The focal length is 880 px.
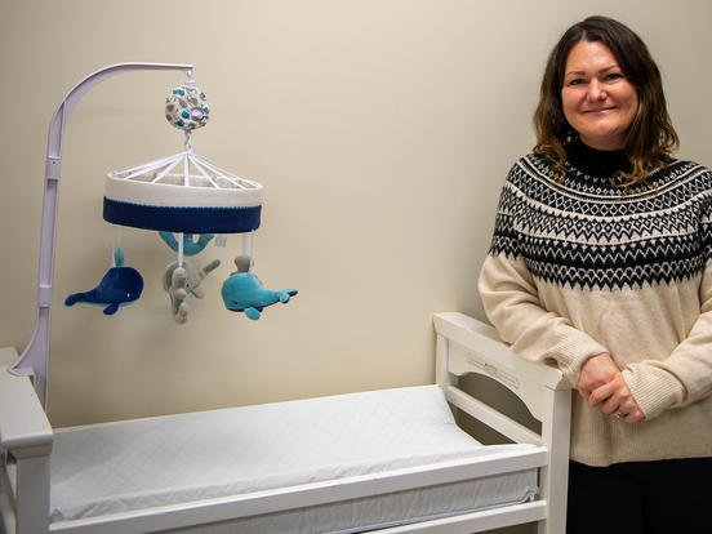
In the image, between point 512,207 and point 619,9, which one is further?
point 619,9

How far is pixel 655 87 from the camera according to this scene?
65.8 inches

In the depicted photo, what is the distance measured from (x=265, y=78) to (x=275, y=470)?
2.55 feet

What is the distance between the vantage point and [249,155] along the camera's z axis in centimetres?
179

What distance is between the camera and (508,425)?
5.96 ft

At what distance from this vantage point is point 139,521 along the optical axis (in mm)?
1302

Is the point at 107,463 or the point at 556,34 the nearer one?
the point at 107,463

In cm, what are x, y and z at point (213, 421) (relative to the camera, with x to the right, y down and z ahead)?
(-29, 31, 177)

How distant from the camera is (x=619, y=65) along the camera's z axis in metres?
1.65

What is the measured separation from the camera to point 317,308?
1927mm

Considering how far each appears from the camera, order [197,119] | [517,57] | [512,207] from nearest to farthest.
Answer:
1. [197,119]
2. [512,207]
3. [517,57]

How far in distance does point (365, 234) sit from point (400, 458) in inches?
22.1

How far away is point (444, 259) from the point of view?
2.04m

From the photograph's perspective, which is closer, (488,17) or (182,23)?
(182,23)

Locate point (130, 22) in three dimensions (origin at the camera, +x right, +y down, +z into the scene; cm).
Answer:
(-43, -46, 165)

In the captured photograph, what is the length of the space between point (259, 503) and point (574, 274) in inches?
27.8

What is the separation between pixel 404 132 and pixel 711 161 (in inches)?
36.2

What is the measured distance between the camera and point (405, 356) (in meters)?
2.04

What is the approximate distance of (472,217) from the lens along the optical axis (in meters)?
2.06

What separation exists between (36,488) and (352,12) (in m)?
1.14

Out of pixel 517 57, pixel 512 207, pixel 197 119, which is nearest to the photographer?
pixel 197 119

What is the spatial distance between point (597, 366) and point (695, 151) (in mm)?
1010

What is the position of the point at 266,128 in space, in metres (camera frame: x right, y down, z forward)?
(-0.18, -0.28, 1.80)
